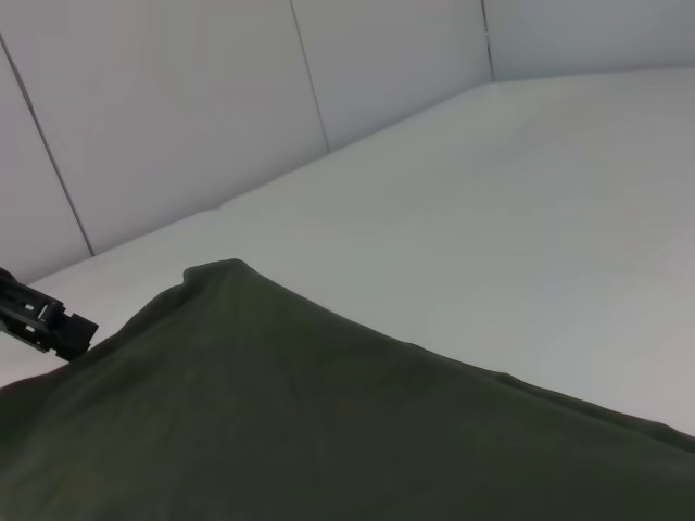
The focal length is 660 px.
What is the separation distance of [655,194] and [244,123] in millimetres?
554

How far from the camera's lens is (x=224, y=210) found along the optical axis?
84.9cm

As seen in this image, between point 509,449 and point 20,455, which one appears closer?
point 509,449

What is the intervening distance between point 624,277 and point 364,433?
211 millimetres

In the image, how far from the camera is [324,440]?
0.350 metres

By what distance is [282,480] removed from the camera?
32.8 centimetres

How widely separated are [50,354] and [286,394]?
258 millimetres

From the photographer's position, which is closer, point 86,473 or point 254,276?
point 86,473

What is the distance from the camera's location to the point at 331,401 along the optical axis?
38.3 centimetres

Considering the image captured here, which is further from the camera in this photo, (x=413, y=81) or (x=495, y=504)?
(x=413, y=81)

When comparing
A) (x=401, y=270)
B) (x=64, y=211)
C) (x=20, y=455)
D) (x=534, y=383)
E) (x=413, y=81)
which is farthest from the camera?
(x=413, y=81)

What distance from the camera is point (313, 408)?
38.1 cm

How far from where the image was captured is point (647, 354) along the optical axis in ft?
1.159

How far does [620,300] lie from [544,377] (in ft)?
0.302

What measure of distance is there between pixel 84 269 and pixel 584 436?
23.98 inches

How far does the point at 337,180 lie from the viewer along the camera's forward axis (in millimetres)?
852

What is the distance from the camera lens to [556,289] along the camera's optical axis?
44.4 cm

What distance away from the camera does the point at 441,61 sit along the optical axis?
3.668ft

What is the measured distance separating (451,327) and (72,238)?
0.546m

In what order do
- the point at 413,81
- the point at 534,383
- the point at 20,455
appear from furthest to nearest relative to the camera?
the point at 413,81
the point at 20,455
the point at 534,383

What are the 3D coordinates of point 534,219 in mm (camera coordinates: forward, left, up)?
(566, -155, 37)

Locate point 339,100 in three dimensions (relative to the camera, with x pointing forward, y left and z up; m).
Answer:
(1.005, 0.022, 0.249)

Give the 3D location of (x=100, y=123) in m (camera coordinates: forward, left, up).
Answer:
(0.787, 0.301, 0.167)
